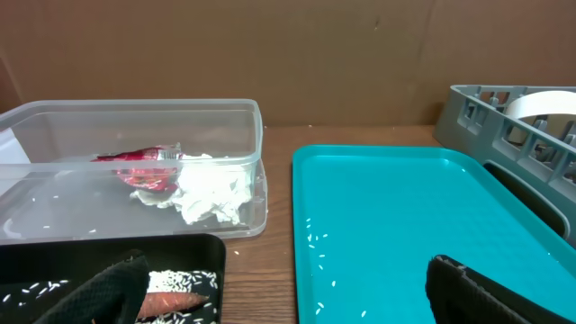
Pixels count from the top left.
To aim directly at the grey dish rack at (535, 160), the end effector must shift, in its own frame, down.
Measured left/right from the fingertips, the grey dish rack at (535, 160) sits 32.7 centimeters right.
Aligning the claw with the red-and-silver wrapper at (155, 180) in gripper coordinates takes 14.0 centimeters left and 7.8 centimeters down.
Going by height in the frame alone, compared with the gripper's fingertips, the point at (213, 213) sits higher.
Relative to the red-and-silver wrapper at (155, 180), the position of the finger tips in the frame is lower.
